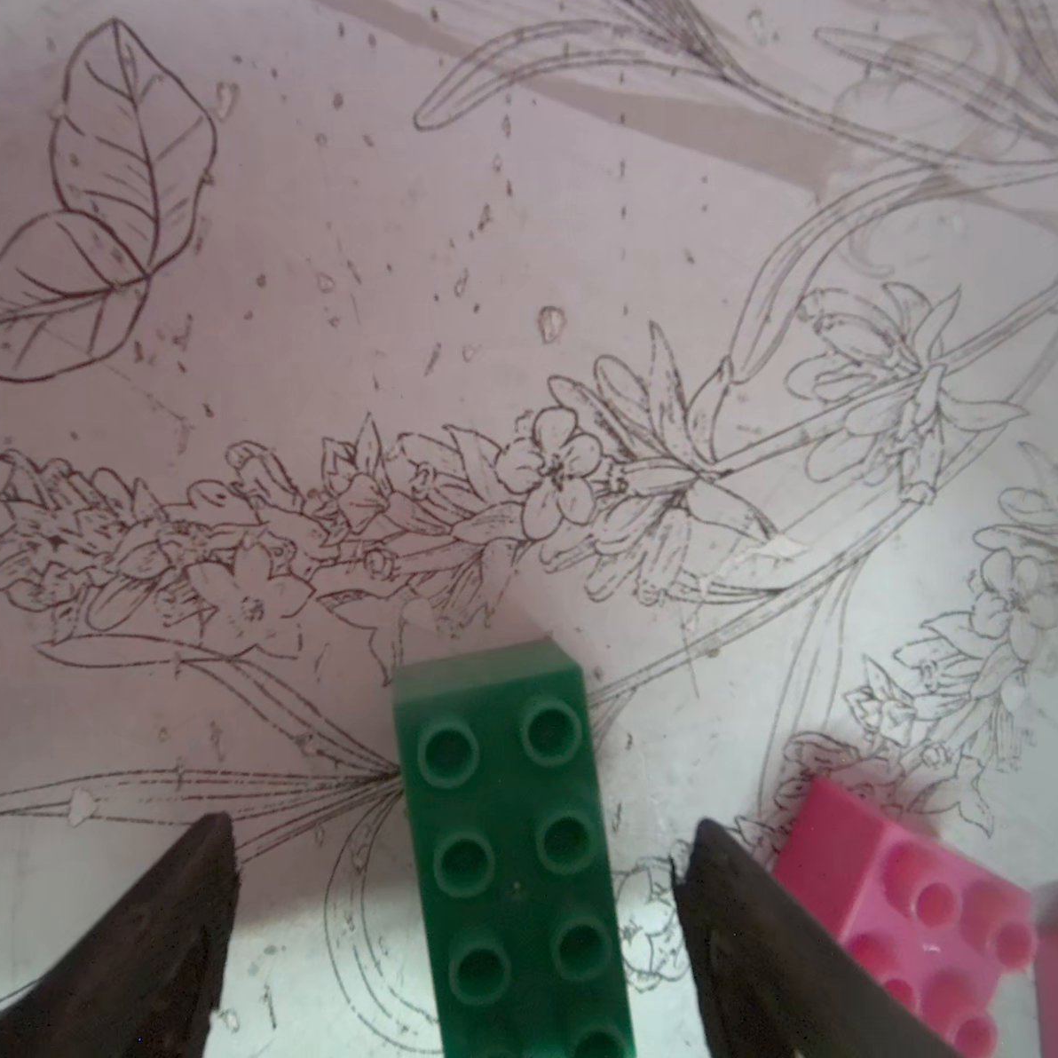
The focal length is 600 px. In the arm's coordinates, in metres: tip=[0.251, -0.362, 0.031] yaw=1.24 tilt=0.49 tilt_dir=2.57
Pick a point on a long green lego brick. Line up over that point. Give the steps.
Long green lego brick: pixel (510, 851)
Going straight down, the gripper lands at: (464, 852)
Gap right in the picture ≈ 0.008 m
Gap up in the picture ≈ -0.001 m
Picture right, in the arm's axes = (cos(yaw), sin(yaw)) = (cos(1.24), sin(1.24)) = (0.325, 0.946)
Picture up, in the arm's axes = (-sin(yaw), cos(yaw)) = (-0.946, 0.325)
Move = gap right × picture right + gap up × picture up = 0.008 × (0.325, 0.946) + (-0.001) × (-0.946, 0.325) = (0.004, 0.007) m
Goal = tip + move = (0.251, -0.362) + (0.004, 0.007) = (0.255, -0.355) m
Length of the move = √(0.004² + 0.007²) = 0.008 m
Lined up to begin with (within 0.02 m)? 0.008 < 0.02, so yes
